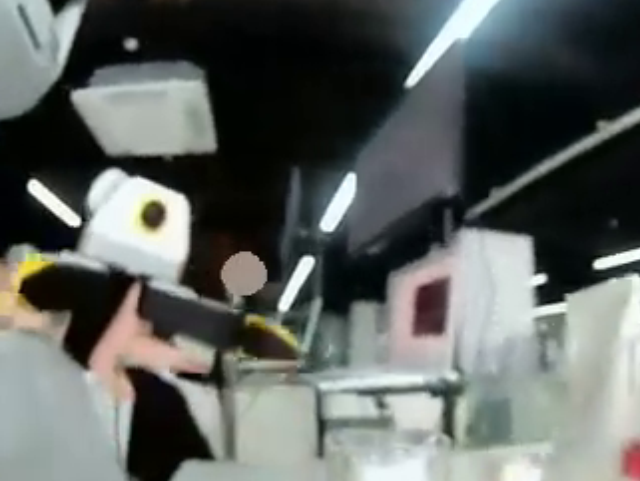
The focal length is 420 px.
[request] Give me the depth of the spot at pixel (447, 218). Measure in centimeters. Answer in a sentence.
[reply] The camera is separated from the spot at pixel (447, 218) by 79.1 centimeters.
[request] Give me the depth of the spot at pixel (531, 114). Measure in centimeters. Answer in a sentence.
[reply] The camera is separated from the spot at pixel (531, 114) by 300.9 centimeters.
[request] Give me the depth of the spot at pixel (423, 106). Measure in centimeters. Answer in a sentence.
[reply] The camera is separated from the spot at pixel (423, 106) by 90.2 centimeters.
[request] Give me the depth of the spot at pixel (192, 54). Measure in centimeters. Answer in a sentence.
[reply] The camera is separated from the spot at pixel (192, 54) by 265.5 centimeters.
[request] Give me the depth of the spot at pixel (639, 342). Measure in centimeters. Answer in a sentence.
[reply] The camera is separated from the spot at pixel (639, 342) by 11.3 centimeters.
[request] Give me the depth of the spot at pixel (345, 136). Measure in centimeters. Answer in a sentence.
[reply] The camera is separated from the spot at pixel (345, 136) by 360.0 centimeters.
